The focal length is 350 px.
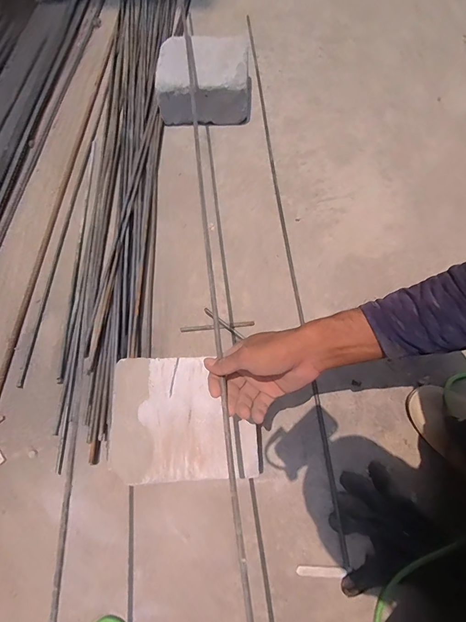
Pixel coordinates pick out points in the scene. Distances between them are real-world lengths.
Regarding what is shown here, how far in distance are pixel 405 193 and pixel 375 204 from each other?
71 millimetres

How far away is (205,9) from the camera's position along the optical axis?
40.19 inches

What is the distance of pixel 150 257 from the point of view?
68.4 centimetres

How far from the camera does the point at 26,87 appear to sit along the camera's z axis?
0.939 m

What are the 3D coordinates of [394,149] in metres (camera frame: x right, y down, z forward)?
(0.357, -0.357, 0.776)

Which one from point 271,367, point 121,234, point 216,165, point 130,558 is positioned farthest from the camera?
point 216,165

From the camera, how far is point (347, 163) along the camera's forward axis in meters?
0.772

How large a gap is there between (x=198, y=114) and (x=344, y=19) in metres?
0.557

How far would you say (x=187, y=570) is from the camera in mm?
498

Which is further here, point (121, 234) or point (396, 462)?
point (121, 234)

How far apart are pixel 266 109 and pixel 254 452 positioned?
77.8cm

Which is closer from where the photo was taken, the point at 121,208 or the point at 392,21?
the point at 121,208

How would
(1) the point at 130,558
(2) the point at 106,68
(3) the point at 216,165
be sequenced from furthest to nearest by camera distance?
(2) the point at 106,68 → (3) the point at 216,165 → (1) the point at 130,558

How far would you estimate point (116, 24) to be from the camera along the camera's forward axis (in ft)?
3.343

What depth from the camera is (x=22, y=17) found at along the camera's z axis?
1041 millimetres

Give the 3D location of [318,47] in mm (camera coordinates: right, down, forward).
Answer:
(227, -699, 930)

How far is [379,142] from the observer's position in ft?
2.561

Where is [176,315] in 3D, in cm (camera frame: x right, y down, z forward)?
(-10.4, 0.8, 64.7)

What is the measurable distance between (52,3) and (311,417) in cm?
139.6

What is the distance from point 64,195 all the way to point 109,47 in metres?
0.529

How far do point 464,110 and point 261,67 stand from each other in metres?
0.499

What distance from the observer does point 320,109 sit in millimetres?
839

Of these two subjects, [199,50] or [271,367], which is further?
[199,50]
